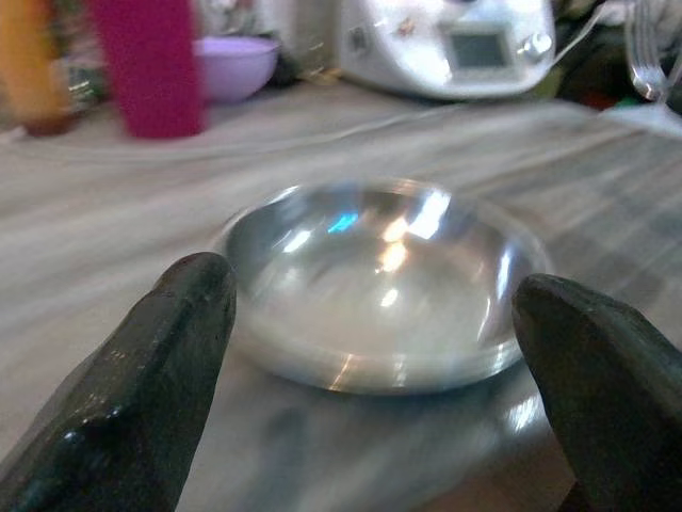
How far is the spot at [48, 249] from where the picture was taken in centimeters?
About 25.2cm.

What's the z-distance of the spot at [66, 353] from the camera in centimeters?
About 18.5cm.

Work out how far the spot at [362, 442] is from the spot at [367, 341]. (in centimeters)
About 4.8cm.

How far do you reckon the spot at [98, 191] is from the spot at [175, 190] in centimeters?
About 5.5cm.

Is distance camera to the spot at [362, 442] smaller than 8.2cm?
Nope.

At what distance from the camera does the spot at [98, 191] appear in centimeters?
About 31.7cm.

